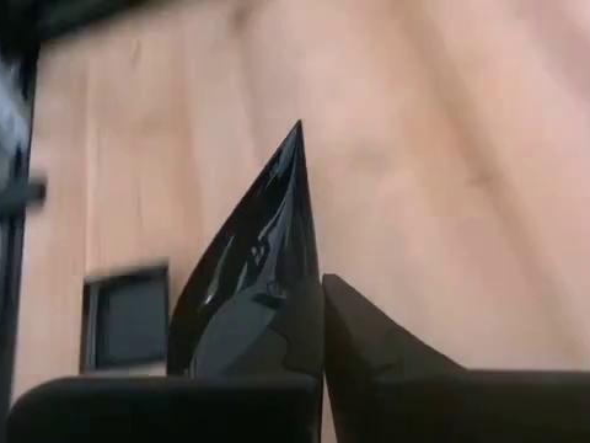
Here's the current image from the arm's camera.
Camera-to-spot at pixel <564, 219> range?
Roughly 20.9 cm.
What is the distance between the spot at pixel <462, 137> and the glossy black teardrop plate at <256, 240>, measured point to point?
About 16.8 cm, straight-line.
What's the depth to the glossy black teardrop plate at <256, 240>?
12.3 cm.
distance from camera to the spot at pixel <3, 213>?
The depth is 30.0 cm.
